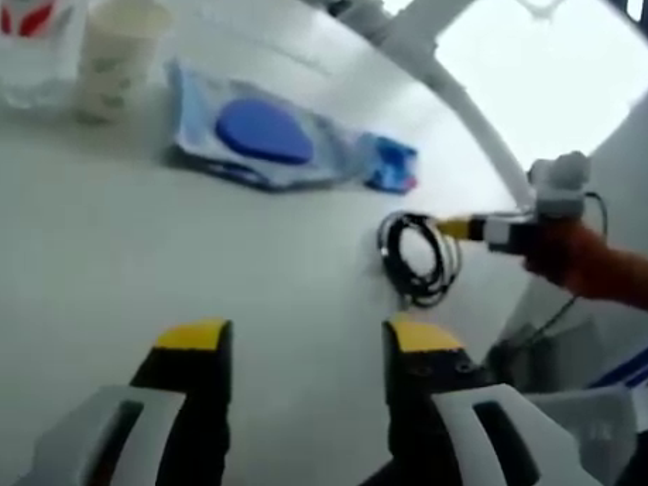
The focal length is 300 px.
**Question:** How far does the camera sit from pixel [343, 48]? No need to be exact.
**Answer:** around 72 cm

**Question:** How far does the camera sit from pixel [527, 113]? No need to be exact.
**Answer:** around 186 cm

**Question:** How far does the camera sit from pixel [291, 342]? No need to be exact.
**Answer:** around 20 cm

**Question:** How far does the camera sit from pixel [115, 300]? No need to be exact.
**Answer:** around 13 cm

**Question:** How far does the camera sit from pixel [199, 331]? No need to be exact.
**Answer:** around 10 cm

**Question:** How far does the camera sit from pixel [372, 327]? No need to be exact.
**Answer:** around 25 cm

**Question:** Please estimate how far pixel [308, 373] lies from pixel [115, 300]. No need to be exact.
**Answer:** around 13 cm

